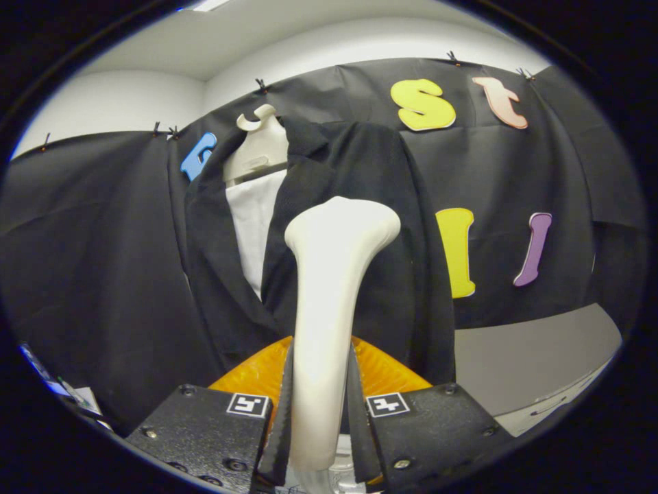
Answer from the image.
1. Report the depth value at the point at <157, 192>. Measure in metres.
It's about 0.758 metres away.
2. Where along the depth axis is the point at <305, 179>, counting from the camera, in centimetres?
Its depth is about 23.9 centimetres.
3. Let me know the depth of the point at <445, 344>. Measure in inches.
That's 9.9 inches.
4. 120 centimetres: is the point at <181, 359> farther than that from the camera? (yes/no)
No
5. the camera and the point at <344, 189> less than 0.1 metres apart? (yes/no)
No
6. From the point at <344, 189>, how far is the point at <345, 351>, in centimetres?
Estimated: 20.5 centimetres.
